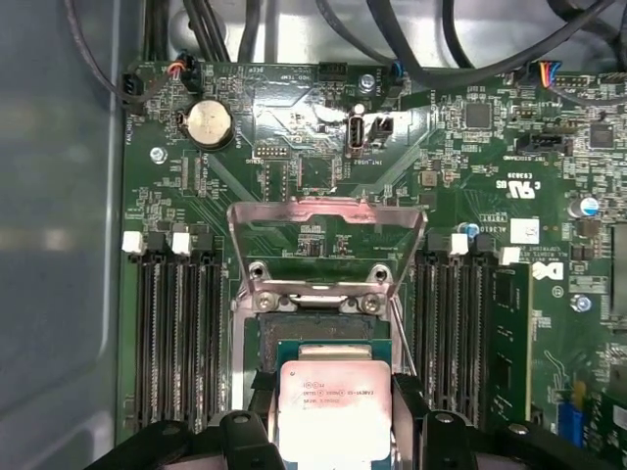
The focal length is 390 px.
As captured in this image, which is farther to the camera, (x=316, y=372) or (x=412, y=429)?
(x=316, y=372)

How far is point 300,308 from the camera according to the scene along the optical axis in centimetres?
17.3

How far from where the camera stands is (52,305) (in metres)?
0.135

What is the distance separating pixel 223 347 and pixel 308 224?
6.7cm

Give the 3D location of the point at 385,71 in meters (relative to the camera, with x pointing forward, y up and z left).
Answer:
(0.178, 0.078, -0.034)

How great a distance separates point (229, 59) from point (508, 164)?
0.144 metres

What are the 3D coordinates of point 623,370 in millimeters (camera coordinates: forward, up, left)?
(150, -51, -122)

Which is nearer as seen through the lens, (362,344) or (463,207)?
(362,344)

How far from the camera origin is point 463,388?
0.573ft

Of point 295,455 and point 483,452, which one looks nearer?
point 483,452

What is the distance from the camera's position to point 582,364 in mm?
177

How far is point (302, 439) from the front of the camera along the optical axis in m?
0.146

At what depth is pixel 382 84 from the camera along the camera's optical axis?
0.587 feet

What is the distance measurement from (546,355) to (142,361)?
0.185 m

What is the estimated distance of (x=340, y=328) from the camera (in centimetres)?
17.2

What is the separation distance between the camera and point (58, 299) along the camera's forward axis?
5.44 inches

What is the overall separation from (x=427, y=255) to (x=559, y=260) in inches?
2.47

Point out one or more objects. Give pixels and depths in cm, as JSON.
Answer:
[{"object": "socket", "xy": [299, 328], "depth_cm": 17.0}]
